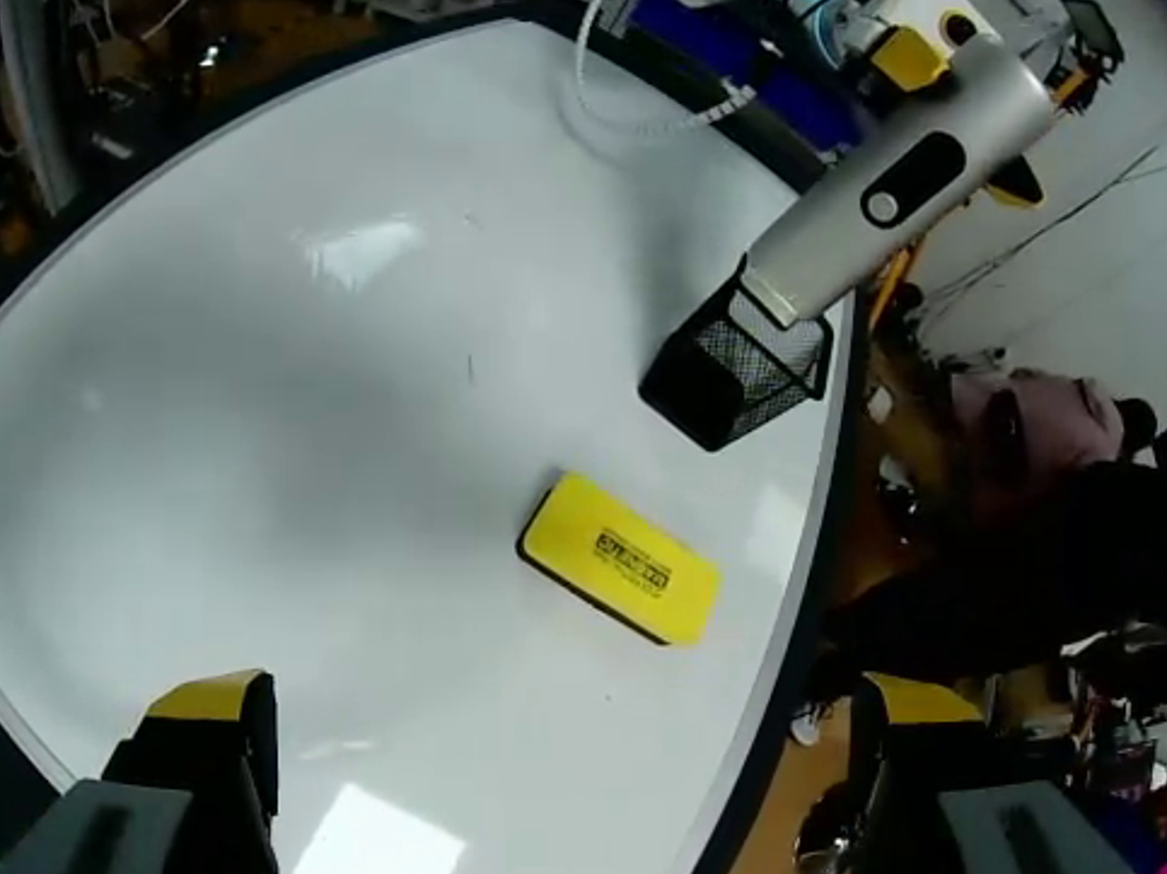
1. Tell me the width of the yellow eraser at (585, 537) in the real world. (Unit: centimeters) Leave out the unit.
5.3
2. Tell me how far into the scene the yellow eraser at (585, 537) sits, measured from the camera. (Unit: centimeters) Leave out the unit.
26.3
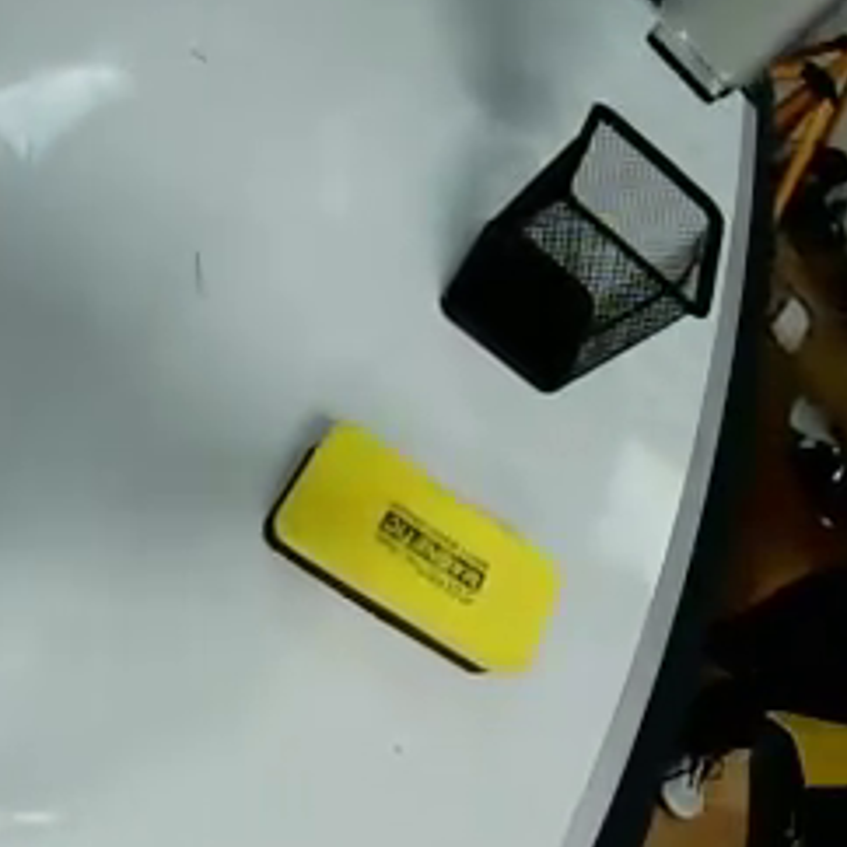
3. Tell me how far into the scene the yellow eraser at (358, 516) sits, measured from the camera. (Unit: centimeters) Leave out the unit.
26.2
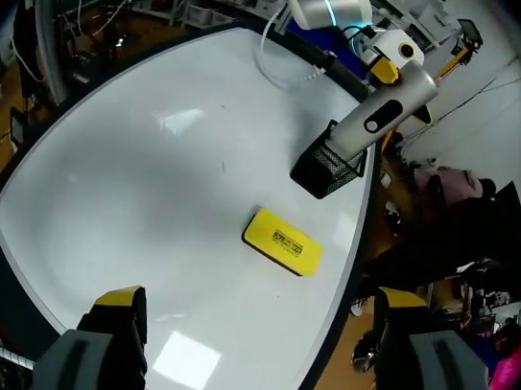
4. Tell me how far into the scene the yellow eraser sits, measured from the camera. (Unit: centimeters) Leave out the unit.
26.3
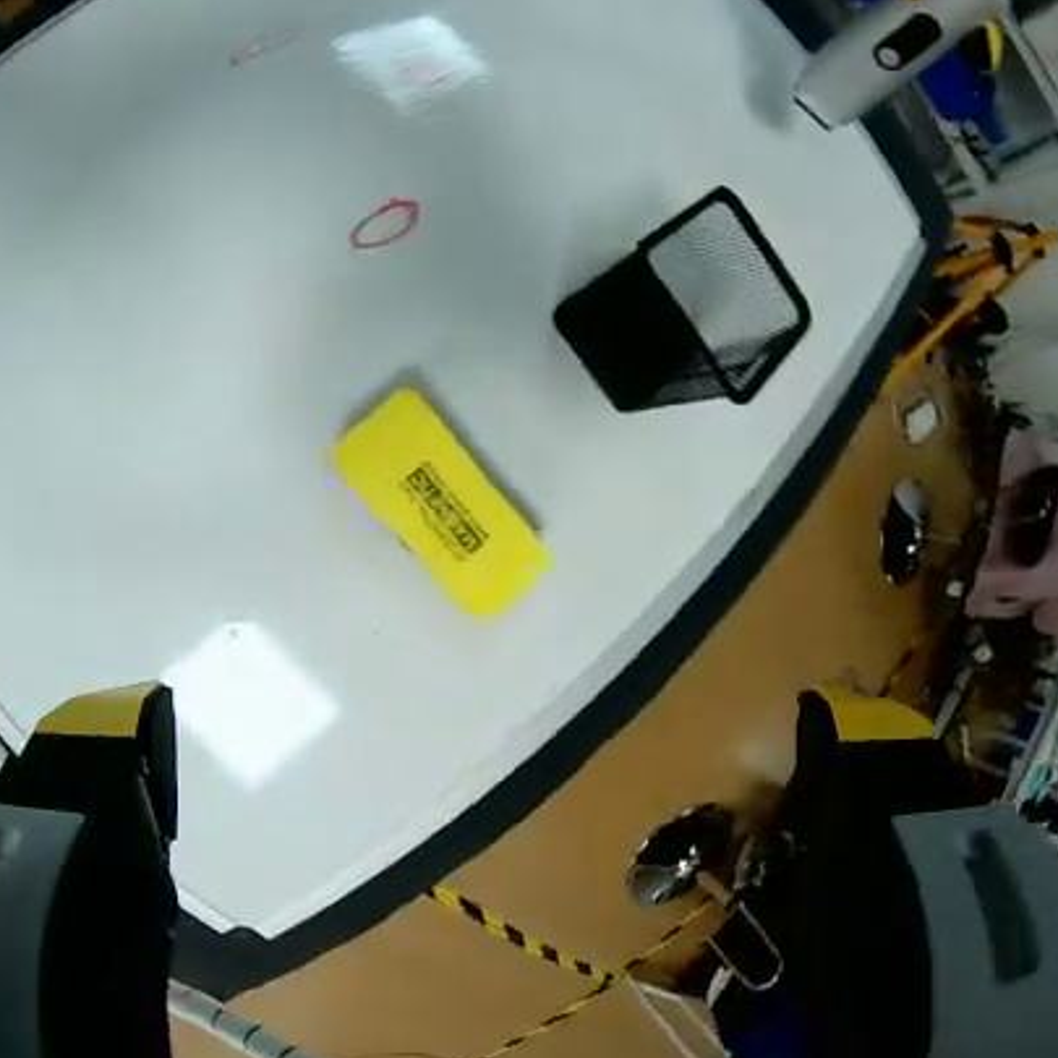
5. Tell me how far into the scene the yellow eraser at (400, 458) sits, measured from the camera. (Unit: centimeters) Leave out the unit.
24.2
